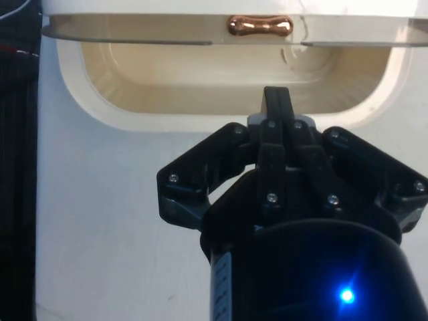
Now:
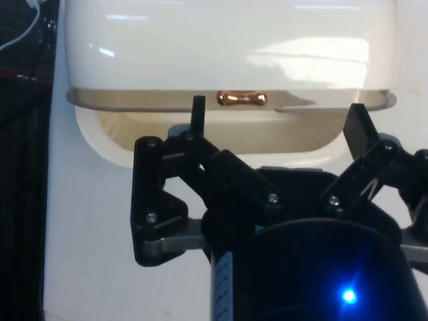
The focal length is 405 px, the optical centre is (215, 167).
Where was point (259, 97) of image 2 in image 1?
[282, 24]
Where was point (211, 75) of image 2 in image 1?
out of view
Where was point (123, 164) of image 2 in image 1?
[116, 125]
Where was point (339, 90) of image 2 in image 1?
[385, 18]
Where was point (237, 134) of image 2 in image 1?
[249, 99]
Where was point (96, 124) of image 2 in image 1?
[84, 76]
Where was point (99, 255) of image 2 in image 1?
[95, 236]
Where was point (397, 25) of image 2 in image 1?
out of view
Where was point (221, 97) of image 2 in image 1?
[233, 24]
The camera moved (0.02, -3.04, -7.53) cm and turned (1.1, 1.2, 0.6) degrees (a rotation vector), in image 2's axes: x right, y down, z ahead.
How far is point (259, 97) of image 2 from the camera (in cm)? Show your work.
In image 1: (282, 24)
Lens distortion: small
With the camera's turn undone = (282, 24) rotated by (-1.1, -1.2, -0.6) degrees = (271, 32)
Disparity in y = 32 - 97 = -65 px
Pixels from centre = 32 - 167 = -135 px
Depth = (focal length · move down - pixels from centre · move ahead) / disparity = (405 · (-3.04) - (-135) · (-7.53)) / (-65) = (-1231.2 - 1016.55) / (-65) = -2247.75 / (-65) = 34.6 cm
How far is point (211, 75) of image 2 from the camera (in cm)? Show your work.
In image 1: out of view, so can't triangulate
Estimated depth ≈ 34.4 cm
